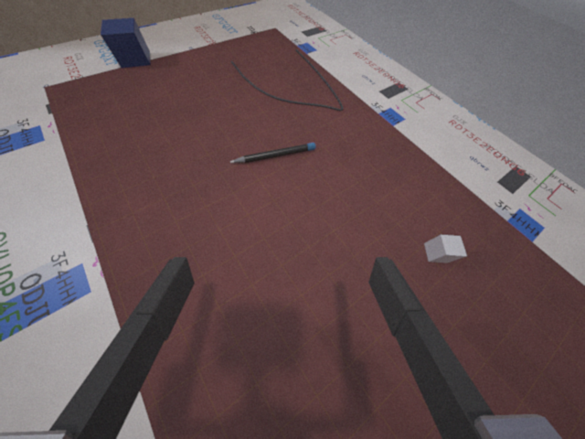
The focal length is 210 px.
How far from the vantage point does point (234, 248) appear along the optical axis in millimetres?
213

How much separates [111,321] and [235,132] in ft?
0.807

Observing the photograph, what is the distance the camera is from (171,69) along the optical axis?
0.337m

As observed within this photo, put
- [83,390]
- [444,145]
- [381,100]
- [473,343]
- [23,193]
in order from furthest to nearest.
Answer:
1. [381,100]
2. [444,145]
3. [23,193]
4. [473,343]
5. [83,390]

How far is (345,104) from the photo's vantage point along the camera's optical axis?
324 millimetres

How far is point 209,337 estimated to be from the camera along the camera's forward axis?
17.7cm

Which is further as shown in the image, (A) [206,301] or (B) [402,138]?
(B) [402,138]

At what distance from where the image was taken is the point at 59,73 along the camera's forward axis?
319 mm

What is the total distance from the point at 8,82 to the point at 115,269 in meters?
0.367

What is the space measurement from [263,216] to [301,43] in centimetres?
38.2

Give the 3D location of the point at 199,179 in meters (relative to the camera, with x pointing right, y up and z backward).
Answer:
(-0.111, 0.047, -0.247)

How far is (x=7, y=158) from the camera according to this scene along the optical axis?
24.6 centimetres

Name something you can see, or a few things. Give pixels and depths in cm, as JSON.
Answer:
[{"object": "pen", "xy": [275, 153], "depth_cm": 26.1}, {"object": "block", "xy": [445, 249], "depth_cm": 19.8}]

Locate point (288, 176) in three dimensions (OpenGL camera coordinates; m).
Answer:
(-0.005, 0.053, -0.256)

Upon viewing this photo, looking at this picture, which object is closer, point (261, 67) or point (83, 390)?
point (83, 390)

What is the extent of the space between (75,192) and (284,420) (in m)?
0.309

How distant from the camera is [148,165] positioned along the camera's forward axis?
0.824 ft

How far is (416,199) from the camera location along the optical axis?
0.830 ft
